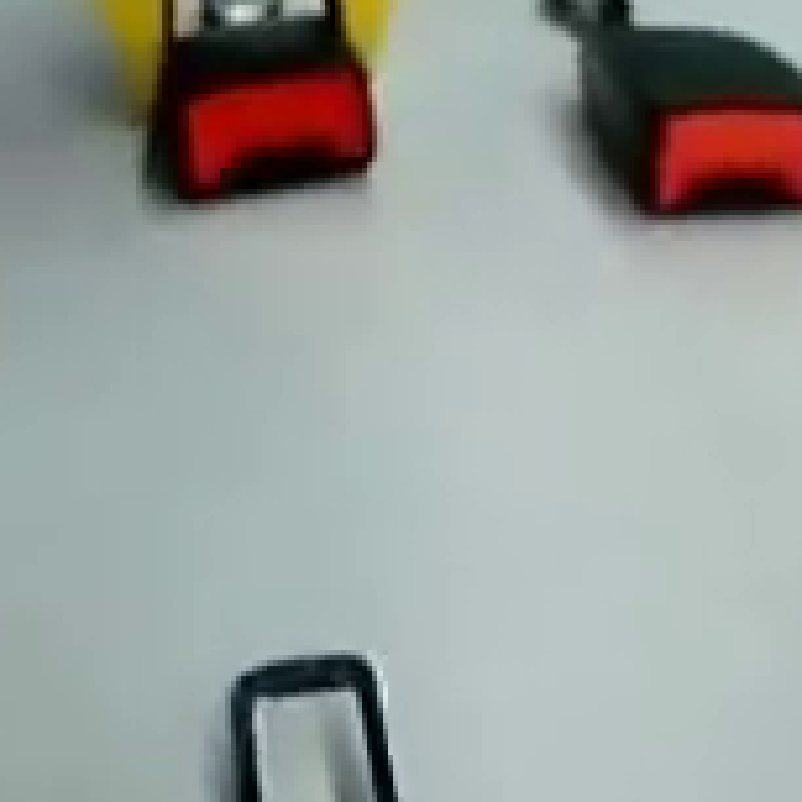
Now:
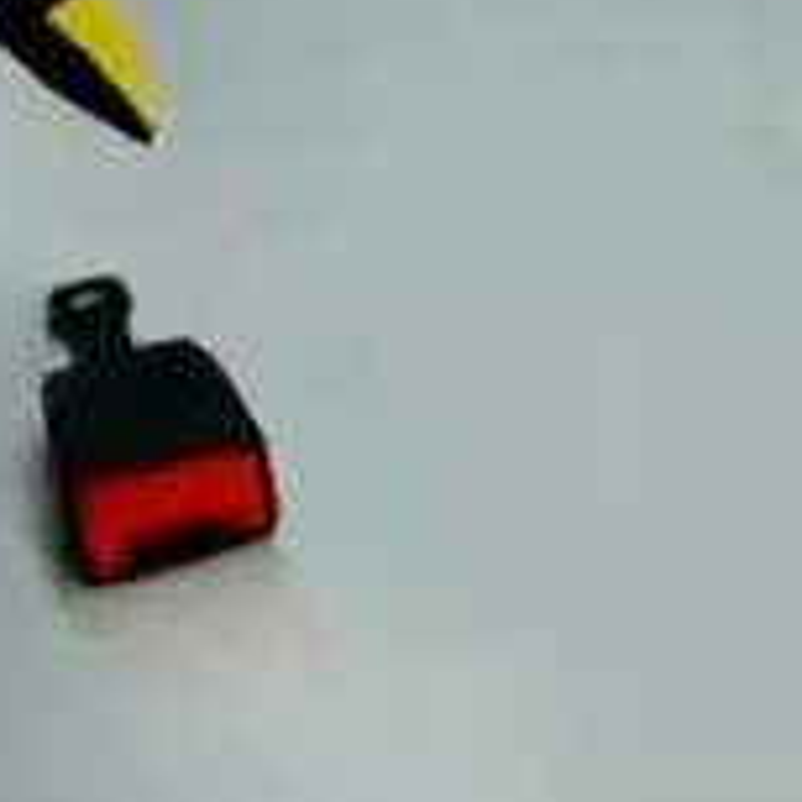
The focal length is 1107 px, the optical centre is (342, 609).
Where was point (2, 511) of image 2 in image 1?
[540, 145]
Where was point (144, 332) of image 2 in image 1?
[654, 25]
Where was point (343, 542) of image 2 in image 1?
out of view
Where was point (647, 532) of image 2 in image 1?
out of view
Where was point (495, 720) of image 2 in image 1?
out of view
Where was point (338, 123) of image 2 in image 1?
out of view
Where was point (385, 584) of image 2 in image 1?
out of view
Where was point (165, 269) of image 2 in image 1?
out of view
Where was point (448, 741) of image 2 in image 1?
out of view
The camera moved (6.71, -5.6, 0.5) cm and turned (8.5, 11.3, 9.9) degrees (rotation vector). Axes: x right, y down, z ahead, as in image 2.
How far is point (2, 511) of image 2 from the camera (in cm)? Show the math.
Same point in image 1: (540, 145)
Lens distortion: too large to triangulate
Estimated depth ≈ 28.1 cm
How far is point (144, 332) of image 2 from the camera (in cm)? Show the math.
Same point in image 1: (654, 25)
Lens distortion: too large to triangulate
Estimated depth ≈ 34.4 cm
